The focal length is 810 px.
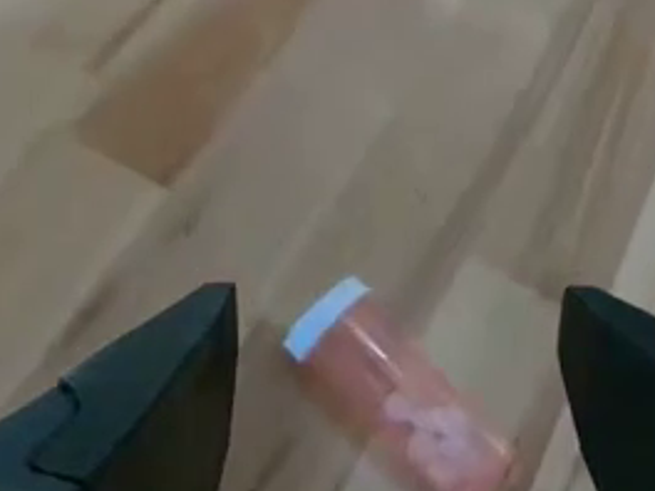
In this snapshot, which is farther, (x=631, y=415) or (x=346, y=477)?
(x=346, y=477)

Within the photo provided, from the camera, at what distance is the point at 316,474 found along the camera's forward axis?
8.39 inches

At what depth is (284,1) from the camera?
10.97 inches

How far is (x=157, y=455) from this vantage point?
0.072 m

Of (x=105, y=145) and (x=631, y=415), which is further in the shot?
(x=105, y=145)

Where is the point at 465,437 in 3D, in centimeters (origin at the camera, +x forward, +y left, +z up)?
(22.0, -3.7, -5.1)

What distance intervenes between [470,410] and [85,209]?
0.124 meters

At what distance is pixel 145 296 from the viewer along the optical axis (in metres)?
0.228

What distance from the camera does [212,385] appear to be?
3.58 inches

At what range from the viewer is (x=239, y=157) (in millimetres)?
250

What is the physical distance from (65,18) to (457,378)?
0.172 meters

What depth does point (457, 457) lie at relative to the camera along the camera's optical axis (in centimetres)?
21.9

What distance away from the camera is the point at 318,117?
26.0cm

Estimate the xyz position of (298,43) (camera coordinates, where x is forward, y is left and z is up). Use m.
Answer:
(0.272, 0.010, 0.069)

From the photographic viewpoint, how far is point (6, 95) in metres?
0.250

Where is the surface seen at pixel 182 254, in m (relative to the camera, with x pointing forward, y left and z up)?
(0.235, 0.042, -0.002)

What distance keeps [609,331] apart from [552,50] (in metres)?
0.213

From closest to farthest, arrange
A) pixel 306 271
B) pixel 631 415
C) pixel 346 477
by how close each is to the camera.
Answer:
pixel 631 415, pixel 346 477, pixel 306 271

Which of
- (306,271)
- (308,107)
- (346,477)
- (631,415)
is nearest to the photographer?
(631,415)

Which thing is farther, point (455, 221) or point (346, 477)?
point (455, 221)

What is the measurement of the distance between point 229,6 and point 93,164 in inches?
3.00

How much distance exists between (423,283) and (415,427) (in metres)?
0.042

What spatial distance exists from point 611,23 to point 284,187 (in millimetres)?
143
